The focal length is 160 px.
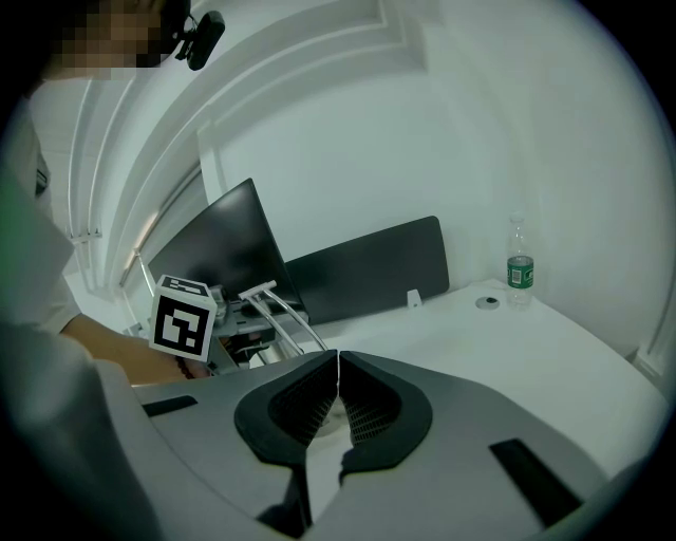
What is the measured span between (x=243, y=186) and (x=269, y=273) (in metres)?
0.201

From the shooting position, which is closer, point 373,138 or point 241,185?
point 241,185

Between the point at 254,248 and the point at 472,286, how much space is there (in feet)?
2.115

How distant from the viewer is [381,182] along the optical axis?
43.9 cm

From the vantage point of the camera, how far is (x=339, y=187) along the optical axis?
463mm

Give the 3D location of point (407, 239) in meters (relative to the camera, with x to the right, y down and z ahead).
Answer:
(0.189, -0.084, 0.419)

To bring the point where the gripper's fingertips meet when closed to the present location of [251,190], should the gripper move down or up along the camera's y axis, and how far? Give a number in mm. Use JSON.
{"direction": "up", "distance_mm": 221}

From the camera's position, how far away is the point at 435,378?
0.062 m

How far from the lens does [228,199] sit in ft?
0.991

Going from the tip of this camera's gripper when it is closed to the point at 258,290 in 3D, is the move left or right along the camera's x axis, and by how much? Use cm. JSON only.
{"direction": "left", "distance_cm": 10.2}

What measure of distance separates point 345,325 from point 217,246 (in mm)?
434

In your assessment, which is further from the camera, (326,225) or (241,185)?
(326,225)

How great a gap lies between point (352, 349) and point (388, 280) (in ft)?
0.714

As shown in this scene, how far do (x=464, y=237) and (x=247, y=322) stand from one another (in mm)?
600

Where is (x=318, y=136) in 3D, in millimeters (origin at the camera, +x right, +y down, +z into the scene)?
(-66, -431, 430)

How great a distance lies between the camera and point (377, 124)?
39.3 centimetres

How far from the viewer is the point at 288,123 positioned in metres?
0.427

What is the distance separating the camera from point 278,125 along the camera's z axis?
43.3 centimetres

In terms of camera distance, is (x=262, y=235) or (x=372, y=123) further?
(x=372, y=123)

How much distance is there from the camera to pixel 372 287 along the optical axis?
472mm

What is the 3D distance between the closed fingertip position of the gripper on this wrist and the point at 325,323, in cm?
46.2

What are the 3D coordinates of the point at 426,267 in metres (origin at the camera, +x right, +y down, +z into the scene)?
(0.254, -0.005, 0.432)

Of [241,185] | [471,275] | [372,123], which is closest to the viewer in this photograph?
[241,185]

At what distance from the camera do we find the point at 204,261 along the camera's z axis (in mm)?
357

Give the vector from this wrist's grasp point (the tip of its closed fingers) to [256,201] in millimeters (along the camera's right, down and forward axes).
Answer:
(-169, -198, 196)

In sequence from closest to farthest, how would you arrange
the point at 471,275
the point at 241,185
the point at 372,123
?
the point at 241,185 → the point at 372,123 → the point at 471,275

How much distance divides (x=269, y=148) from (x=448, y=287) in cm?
75.8
